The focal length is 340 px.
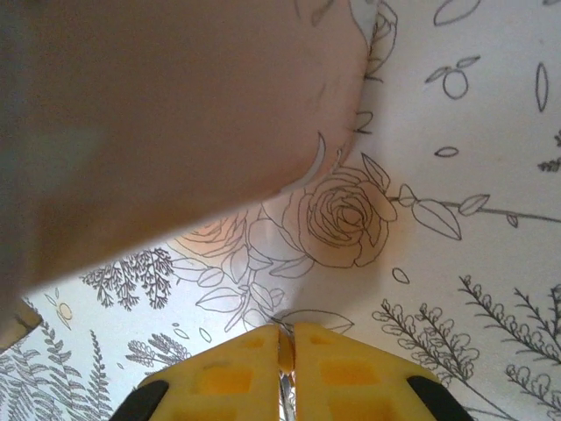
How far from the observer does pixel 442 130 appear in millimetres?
71

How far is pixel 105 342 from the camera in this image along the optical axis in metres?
0.134

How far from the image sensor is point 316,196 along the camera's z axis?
0.281 ft

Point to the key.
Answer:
[282, 383]

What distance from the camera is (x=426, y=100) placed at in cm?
7.1

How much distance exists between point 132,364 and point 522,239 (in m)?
0.134

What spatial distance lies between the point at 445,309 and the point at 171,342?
0.089 m

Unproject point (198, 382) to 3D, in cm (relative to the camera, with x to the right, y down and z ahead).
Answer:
(-1.6, 3.3, 6.6)

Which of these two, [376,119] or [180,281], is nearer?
[376,119]

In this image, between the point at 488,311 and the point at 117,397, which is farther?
the point at 117,397

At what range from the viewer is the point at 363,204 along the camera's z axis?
3.19 inches

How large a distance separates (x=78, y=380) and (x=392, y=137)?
0.162 meters

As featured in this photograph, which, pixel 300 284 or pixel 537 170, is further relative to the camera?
pixel 300 284

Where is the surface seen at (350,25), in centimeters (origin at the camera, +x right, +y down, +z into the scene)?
(1.4, -3.7, 6.8)

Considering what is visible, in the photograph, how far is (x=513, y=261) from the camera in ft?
0.231

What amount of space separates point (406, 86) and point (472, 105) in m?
0.014

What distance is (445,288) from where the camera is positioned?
77mm

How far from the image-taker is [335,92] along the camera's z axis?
0.072 m
